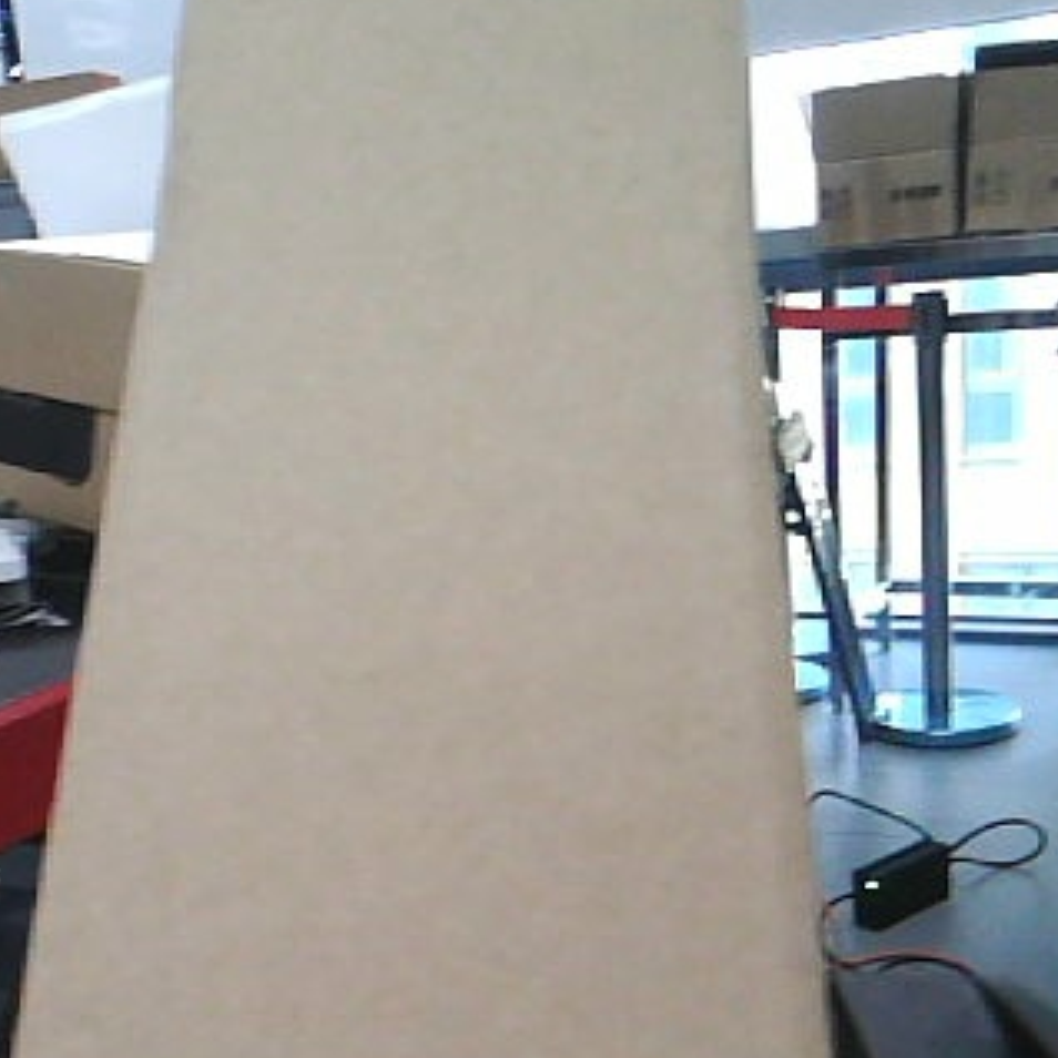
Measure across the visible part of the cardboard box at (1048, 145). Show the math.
Real span: about 39.1 cm
Edges: (1048, 44), (1048, 227)
Span in pixels = 227 - 44 = 183 px
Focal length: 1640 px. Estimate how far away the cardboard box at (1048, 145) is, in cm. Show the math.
Depth = focal length * real span / span in pixels = 1640 * 39.1 / 183 = 350.4 cm
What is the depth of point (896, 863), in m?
2.93
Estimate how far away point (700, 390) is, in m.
0.10
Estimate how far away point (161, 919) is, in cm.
8.8
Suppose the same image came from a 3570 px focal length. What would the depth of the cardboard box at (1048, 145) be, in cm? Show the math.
Depth = focal length * real span / span in pixels = 3570 * 39.1 / 183 = 762.8 cm
